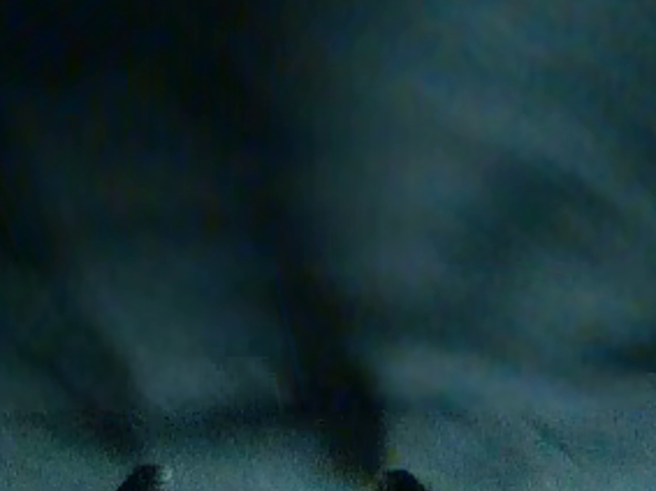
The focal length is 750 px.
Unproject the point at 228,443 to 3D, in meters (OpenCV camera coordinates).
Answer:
(-0.015, 0.029, 0.111)

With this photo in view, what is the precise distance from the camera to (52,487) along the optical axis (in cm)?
11.9

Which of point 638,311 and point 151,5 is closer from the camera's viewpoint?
point 151,5

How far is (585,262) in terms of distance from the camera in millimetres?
93

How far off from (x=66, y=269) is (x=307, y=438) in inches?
1.69

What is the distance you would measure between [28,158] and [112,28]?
0.064ft

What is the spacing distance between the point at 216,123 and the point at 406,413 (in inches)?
2.00

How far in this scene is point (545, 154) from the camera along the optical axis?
8.5 cm

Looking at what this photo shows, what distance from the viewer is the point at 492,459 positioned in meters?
0.113

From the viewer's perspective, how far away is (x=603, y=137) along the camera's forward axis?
0.084m

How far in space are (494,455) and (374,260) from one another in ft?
0.129

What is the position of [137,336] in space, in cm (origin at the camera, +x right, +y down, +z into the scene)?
(-2.6, 1.2, 9.9)

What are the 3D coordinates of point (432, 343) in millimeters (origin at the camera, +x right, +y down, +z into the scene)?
(13, 13, 100)

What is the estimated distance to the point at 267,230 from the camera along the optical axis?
0.090 metres

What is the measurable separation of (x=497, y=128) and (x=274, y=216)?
27mm

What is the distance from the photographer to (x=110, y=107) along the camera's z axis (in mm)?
80

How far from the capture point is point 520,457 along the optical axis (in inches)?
4.43

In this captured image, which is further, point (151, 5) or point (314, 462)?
point (314, 462)

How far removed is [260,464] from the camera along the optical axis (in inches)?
4.47

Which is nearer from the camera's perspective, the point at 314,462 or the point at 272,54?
the point at 272,54
